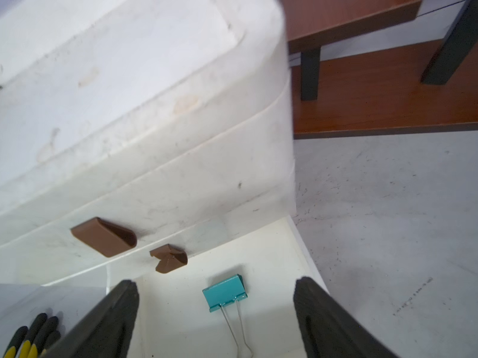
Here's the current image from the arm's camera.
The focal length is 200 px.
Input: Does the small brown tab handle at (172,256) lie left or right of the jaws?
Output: Confirmed: left.
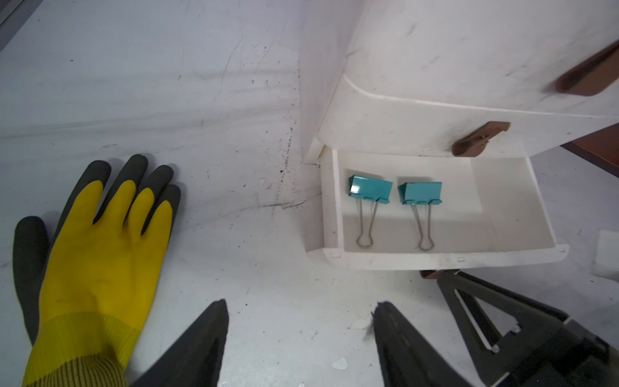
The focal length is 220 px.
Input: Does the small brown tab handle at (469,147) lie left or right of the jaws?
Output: Confirmed: right.
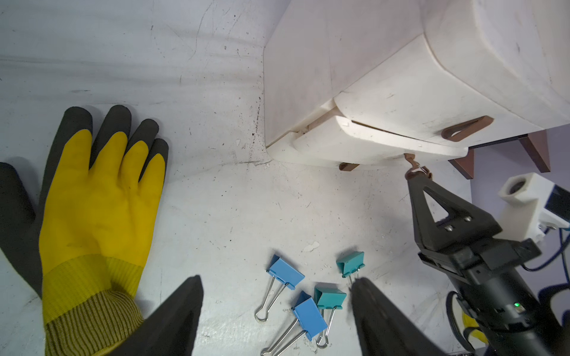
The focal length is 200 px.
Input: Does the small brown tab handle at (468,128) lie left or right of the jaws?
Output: Confirmed: right.
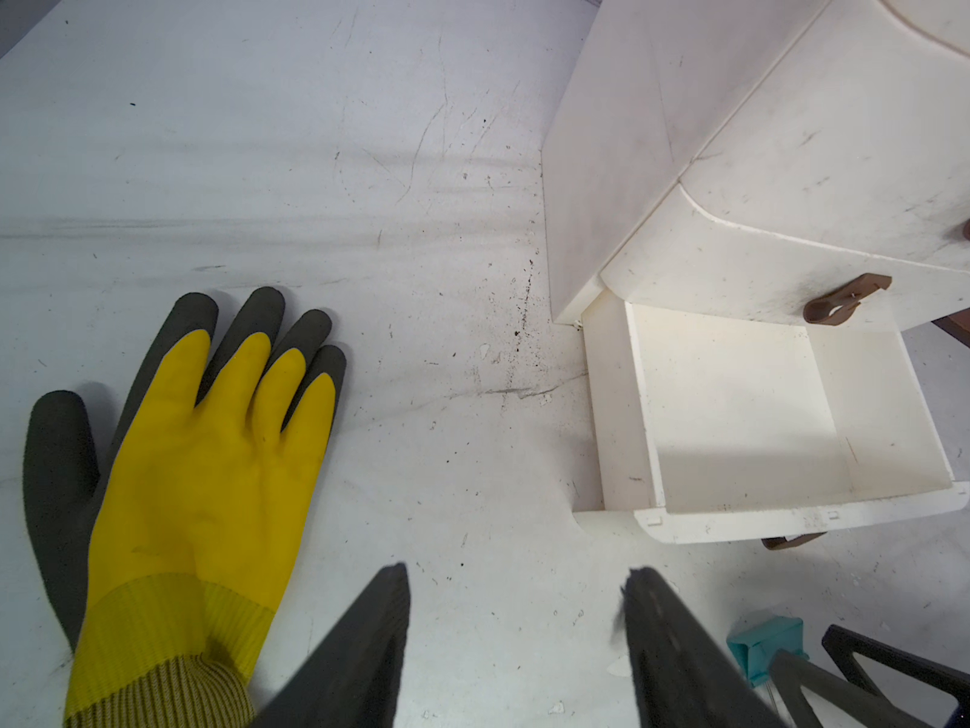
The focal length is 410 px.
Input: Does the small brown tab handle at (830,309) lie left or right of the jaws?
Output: Confirmed: right.
